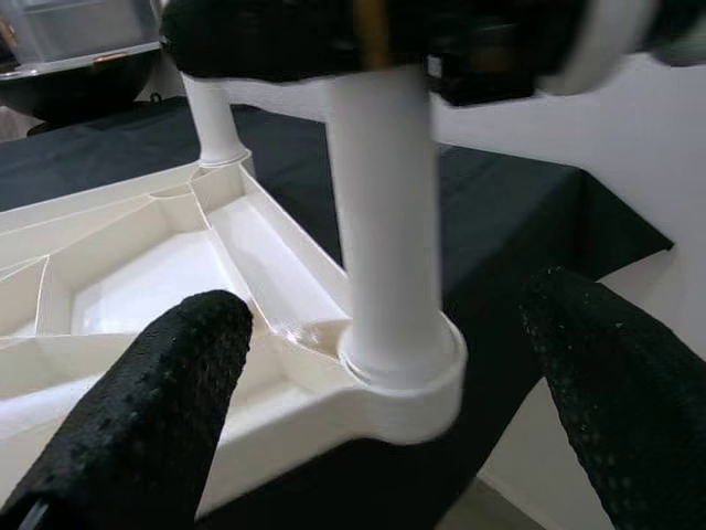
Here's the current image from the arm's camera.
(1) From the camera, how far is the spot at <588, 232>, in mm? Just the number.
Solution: 432
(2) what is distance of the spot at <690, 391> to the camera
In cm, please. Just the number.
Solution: 6.0
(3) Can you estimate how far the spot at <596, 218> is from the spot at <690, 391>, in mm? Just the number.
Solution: 412
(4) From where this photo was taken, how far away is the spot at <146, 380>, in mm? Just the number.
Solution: 65
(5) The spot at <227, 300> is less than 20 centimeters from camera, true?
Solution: yes
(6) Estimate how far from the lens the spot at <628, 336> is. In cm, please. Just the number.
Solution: 7.0
